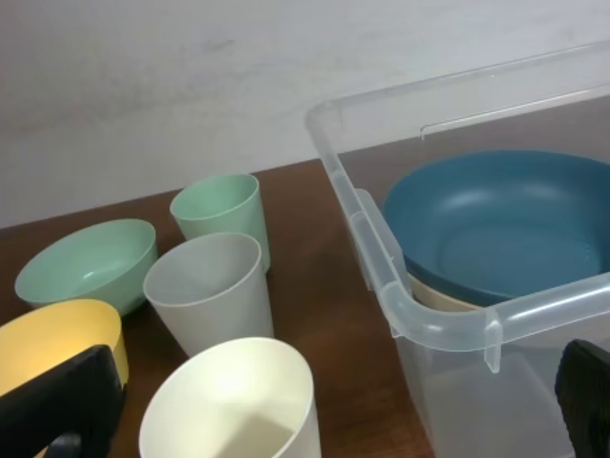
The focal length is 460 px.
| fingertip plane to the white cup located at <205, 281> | 203 millimetres |
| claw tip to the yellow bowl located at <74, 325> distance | 322 millimetres |
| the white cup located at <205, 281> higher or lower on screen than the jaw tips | higher |
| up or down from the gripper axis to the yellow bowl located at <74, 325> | down |
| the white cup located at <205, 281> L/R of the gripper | left |
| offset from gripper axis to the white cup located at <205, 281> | 100 millimetres to the left, 123 millimetres down |
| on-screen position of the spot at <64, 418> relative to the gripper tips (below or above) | below |
